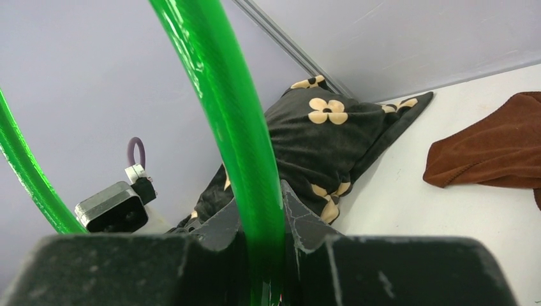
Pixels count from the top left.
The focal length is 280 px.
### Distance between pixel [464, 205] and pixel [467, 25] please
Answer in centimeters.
~35.0 centimeters.

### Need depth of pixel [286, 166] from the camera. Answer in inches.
~23.9 inches.

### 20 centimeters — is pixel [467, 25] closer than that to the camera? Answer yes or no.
No.

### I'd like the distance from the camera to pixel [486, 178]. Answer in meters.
~0.403 meters.

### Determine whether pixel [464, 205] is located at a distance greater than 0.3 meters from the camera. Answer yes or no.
Yes.

